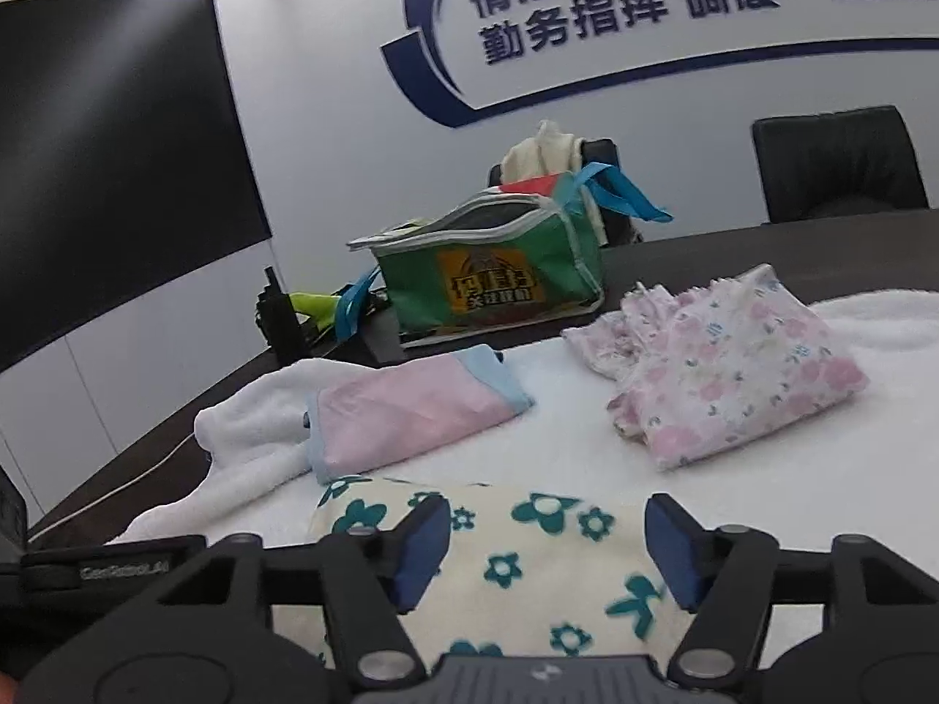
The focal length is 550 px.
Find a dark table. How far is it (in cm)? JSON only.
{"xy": [843, 244], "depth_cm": 66.1}
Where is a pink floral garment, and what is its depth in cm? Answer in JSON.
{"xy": [733, 376], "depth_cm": 32.9}
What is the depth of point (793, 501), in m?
0.265
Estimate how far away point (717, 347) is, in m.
0.344
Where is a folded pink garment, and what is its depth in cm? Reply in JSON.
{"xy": [411, 420], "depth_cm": 42.6}
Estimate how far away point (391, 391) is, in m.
0.455
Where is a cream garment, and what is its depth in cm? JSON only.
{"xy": [543, 566], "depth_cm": 19.4}
